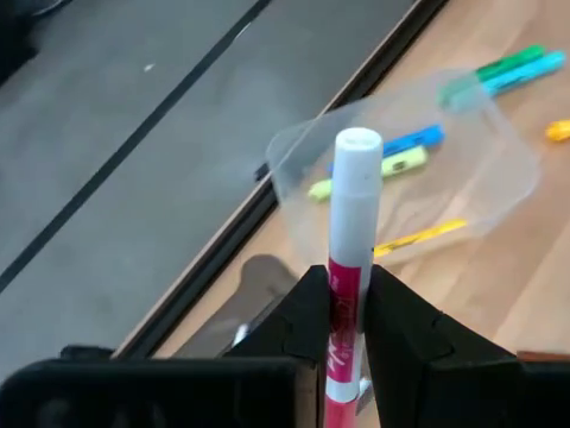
the point at (139, 27) distance from viewpoint (metres):
2.21
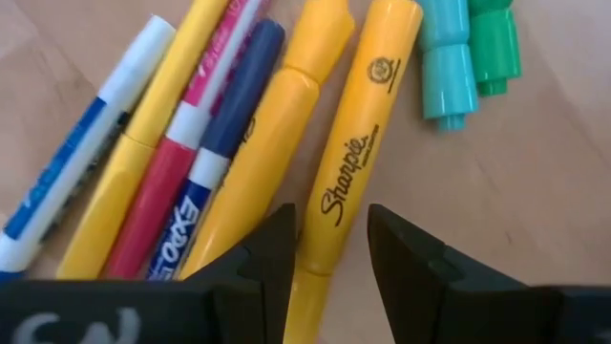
the point at (245, 49) distance from viewpoint (metres):
0.10
